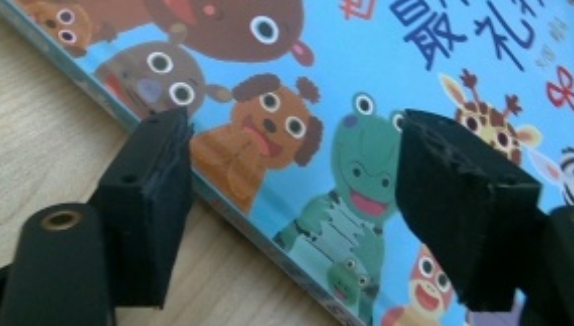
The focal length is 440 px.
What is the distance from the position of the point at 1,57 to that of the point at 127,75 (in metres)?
0.038

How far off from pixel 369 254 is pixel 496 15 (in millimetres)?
120

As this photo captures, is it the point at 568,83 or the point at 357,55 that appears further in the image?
the point at 568,83

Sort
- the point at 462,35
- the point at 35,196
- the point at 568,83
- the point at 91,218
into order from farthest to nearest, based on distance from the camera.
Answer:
the point at 568,83
the point at 462,35
the point at 35,196
the point at 91,218

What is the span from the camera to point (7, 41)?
0.363ft

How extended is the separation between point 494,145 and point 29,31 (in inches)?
5.91

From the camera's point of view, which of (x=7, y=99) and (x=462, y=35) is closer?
(x=7, y=99)

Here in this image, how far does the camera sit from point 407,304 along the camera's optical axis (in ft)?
0.413

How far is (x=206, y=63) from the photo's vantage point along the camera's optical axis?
11.4cm

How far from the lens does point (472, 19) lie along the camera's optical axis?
17.2 cm

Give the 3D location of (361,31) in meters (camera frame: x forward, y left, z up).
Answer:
(0.143, -0.024, 0.043)

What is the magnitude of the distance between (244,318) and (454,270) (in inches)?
2.57

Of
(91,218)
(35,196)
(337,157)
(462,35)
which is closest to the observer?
(91,218)

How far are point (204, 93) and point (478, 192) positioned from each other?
69 mm

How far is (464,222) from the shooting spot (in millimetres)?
77

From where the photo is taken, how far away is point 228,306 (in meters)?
0.123

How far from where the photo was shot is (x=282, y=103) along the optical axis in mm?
122

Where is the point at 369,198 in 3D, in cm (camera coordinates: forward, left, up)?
(12.8, -2.3, -1.0)

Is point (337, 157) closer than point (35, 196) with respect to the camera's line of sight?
No

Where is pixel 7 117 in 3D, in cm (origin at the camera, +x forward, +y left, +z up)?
(10.7, 7.3, 1.2)

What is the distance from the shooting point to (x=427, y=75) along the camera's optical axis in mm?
153

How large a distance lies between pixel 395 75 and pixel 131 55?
0.278 ft

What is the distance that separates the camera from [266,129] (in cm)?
11.8
